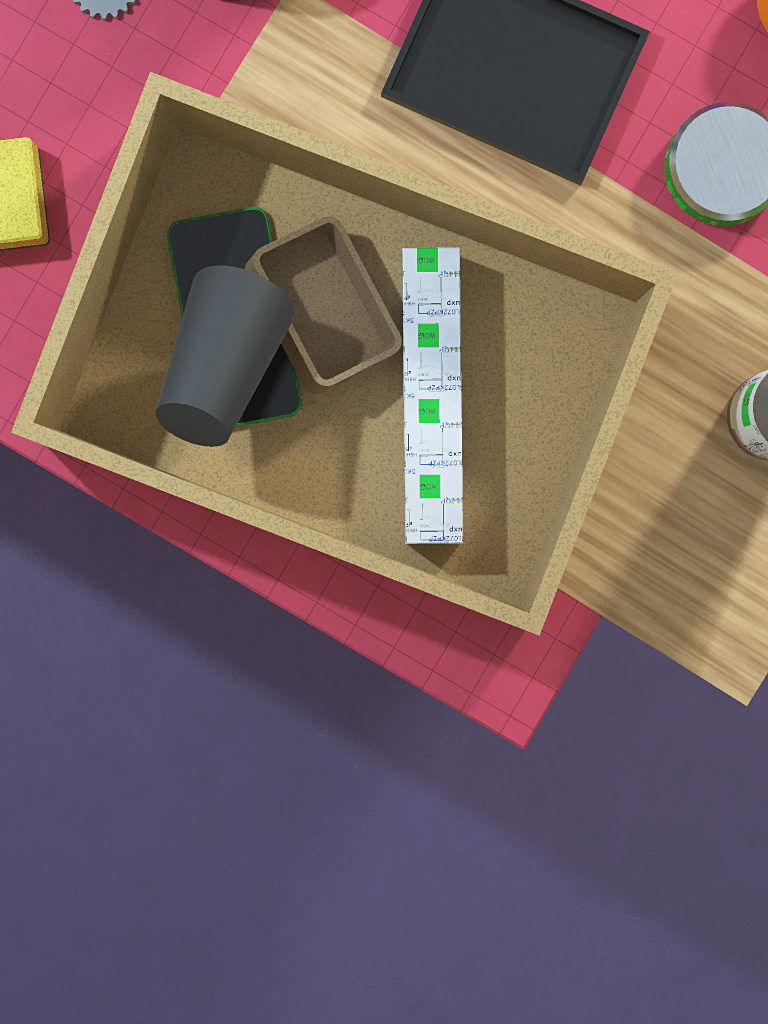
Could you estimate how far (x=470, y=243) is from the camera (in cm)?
156.4

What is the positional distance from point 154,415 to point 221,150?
19.9cm

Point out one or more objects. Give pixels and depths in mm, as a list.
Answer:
- can (720, 164): 1533 mm

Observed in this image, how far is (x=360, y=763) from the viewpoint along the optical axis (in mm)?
2310

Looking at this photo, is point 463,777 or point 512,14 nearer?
point 512,14

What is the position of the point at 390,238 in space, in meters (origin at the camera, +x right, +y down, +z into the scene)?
(0.005, -0.199, 1.564)

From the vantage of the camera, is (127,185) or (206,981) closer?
(127,185)

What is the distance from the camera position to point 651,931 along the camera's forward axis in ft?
7.572

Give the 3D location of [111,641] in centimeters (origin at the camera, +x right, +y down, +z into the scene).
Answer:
(-29.2, 13.9, 231.2)

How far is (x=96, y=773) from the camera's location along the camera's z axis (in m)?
2.310

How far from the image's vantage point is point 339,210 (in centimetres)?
156.4

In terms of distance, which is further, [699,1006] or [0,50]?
[699,1006]

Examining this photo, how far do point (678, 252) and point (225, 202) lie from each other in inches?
13.04

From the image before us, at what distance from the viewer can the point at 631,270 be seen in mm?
1446

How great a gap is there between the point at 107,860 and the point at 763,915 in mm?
706

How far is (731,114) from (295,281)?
13.10 inches

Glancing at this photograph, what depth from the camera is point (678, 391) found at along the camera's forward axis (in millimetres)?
1566

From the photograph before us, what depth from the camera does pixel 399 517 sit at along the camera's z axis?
156.2 centimetres
